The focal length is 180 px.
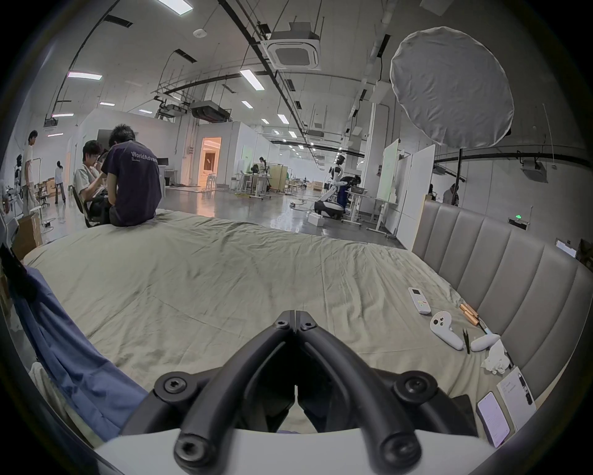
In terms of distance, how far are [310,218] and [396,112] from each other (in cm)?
530.4

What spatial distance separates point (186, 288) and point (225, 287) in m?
0.108

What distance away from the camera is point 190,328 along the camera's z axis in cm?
28.3

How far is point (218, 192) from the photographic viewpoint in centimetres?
570.0

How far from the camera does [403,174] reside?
314.9 centimetres

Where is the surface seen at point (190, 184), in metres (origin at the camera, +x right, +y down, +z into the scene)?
(-4.708, -2.374, 6.612)

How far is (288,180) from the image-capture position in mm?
6950

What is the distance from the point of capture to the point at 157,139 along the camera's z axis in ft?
15.965

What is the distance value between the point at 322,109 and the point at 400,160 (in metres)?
4.824

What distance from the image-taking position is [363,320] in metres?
0.391

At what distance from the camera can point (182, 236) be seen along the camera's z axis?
0.690 meters

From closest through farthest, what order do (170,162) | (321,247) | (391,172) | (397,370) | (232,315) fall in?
1. (397,370)
2. (232,315)
3. (321,247)
4. (391,172)
5. (170,162)

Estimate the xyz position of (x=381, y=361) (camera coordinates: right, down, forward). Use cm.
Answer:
(17.4, 25.3, 27.4)

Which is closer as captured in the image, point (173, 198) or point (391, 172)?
point (391, 172)

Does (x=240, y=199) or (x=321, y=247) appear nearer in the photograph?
(x=321, y=247)

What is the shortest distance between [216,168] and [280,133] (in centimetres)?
327.7

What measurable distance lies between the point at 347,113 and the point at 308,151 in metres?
2.422

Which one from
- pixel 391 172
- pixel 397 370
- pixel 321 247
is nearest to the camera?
pixel 397 370

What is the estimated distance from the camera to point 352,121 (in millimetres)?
6010

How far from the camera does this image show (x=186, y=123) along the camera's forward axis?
211.53 inches

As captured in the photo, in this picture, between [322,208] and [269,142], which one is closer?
[322,208]

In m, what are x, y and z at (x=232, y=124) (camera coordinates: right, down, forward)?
(-2.673, -4.706, 6.018)

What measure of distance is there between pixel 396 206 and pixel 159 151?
8.555 m
